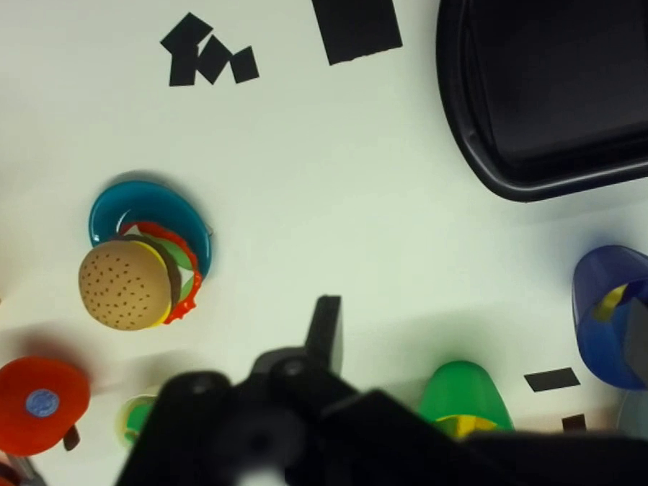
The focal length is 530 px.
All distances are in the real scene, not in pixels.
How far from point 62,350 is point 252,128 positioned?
0.28 m

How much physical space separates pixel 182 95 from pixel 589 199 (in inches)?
11.50

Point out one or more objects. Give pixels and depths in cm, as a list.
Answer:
- green cup (461, 391): 37.0 cm

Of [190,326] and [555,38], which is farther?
[190,326]

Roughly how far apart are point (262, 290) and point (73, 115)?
0.19m

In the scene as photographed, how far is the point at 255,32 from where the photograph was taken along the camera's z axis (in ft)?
1.17

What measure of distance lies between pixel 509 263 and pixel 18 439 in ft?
1.33

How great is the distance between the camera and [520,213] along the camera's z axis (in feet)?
1.18

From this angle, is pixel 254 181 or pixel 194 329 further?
pixel 194 329

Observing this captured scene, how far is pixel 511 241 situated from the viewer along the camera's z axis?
0.37 metres

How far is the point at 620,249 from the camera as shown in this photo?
0.34 m

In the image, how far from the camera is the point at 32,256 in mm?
464

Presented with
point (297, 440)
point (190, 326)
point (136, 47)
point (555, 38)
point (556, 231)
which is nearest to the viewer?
point (297, 440)

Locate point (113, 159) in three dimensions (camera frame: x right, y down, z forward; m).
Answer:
(-0.156, -0.062, 0.415)

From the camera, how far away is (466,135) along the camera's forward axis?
0.32 meters

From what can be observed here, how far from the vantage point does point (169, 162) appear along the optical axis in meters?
0.41

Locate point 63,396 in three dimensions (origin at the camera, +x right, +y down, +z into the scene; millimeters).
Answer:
(-211, 126, 457)

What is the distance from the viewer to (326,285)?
0.41 metres
